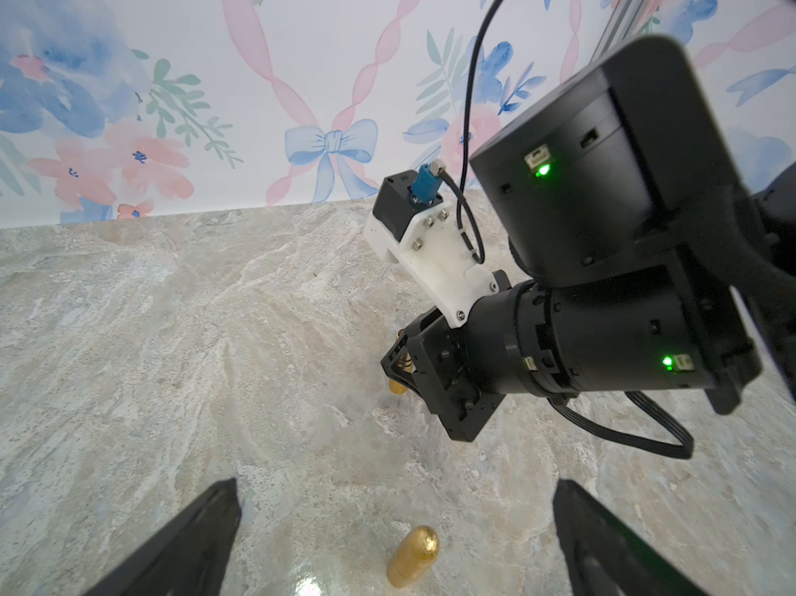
In the end effector frame, the vertical misalignment between the approach axis and the gold cap at (415, 556) is 10.6 centimetres down.
Relative to the jaws, the side-to-side position of the gold cap at (415, 556) is 1.0 centimetres right.
Looking through the camera, the gold cap at (415, 556) is about 17.9 centimetres away.
